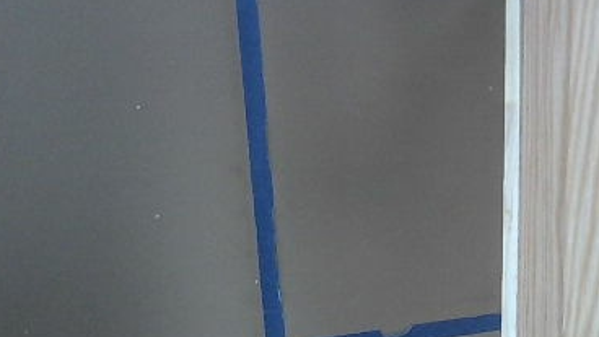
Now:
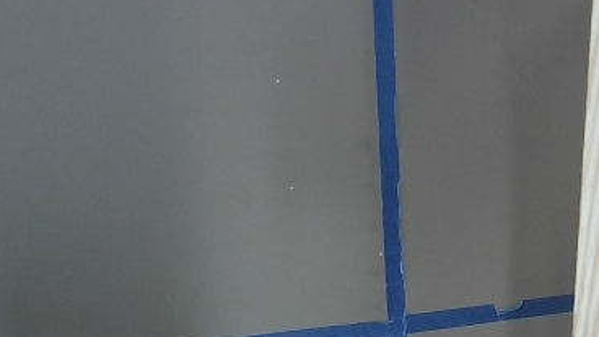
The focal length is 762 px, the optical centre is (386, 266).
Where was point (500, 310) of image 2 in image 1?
[388, 335]
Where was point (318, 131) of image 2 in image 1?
[184, 157]
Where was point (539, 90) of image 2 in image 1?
[419, 112]
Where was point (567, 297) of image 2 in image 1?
[461, 320]
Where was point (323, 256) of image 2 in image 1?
[194, 285]
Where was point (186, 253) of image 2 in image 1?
[47, 284]
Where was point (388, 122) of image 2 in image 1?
[259, 147]
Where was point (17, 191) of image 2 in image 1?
out of view
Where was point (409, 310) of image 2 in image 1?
out of view
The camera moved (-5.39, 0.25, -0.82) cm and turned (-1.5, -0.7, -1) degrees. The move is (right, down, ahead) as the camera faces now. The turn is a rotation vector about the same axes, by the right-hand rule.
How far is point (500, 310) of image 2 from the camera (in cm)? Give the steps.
Same point in image 1: (388, 335)
Lens distortion: small
Corrected for the turn = (388, 335) rotated by (1.5, 0.7, 1) degrees = (396, 315)
Disparity in x = 396 - 500 = -104 px
Pixels from centre = 396 - 386 = 10 px
Depth = (focal length * move right - pixels from centre * move ahead) / disparity = (762 * (-5.39) - 10 * (-0.82)) / (-104) = (-4107.18 - (-8.2)) / (-104) = -4098.98 / (-104) = 39.4 cm
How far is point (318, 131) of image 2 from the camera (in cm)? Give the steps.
Same point in image 1: (184, 157)
Lens distortion: small
Corrected for the turn = (184, 157) rotated by (1.5, 0.7, 1) degrees = (195, 134)
Disparity in x = 195 - 318 = -123 px
Pixels from centre = 195 - 386 = -191 px
Depth = (focal length * move right - pixels from centre * move ahead) / disparity = (762 * (-5.39) - (-191) * (-0.82)) / (-123) = (-4107.18 - 156.62) / (-123) = -4263.8 / (-123) = 34.7 cm
